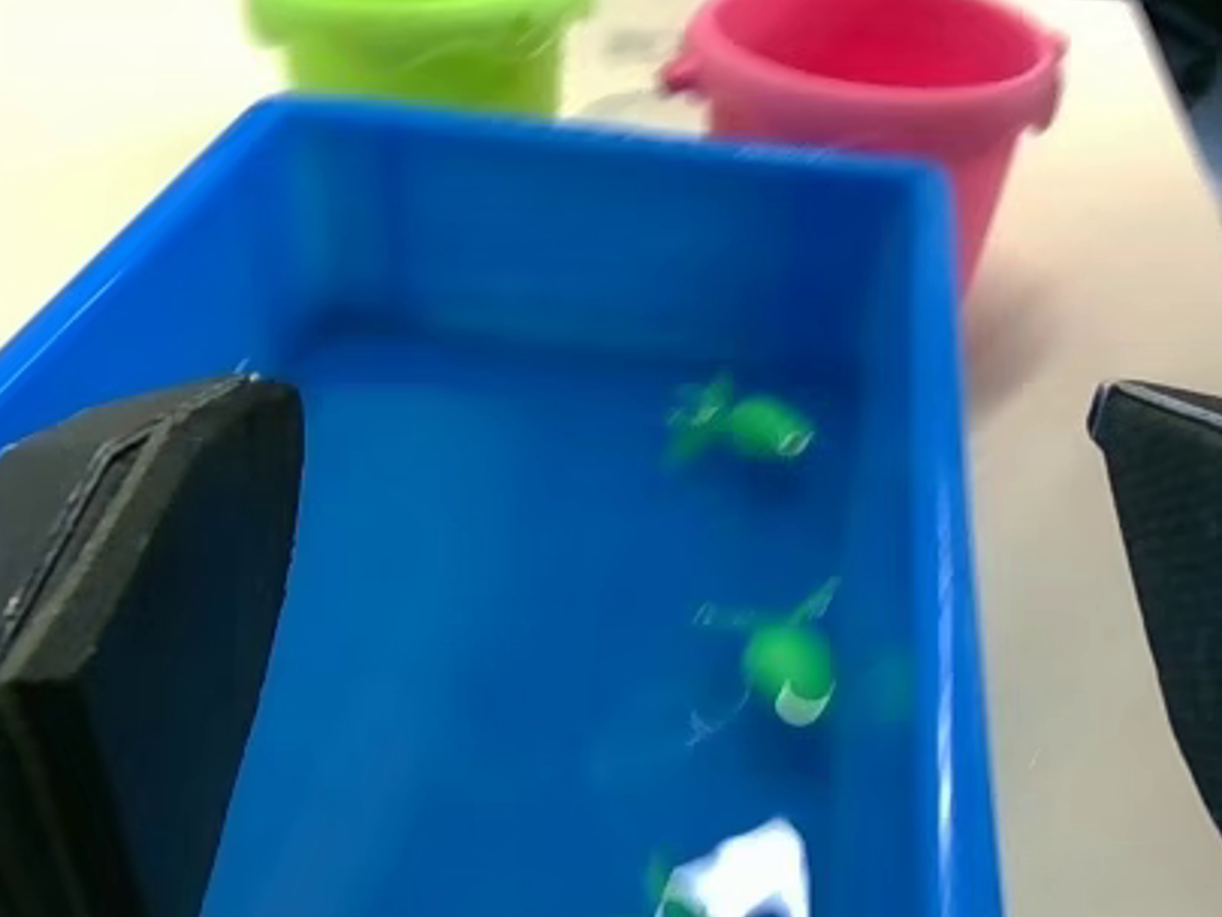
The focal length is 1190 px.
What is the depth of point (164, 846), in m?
0.068
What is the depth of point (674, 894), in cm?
21.5
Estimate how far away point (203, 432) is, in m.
0.075
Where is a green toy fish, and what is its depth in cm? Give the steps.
Pixel: (761, 426)
Endpoints: (671, 417), (804, 417)
Apparent span = 804 - 671 = 133 px
Actual span ≈ 3.7 cm
Distance from the camera = focal length × actual span / apparent span = 1190 × 3.7 / 133 = 33.1 cm
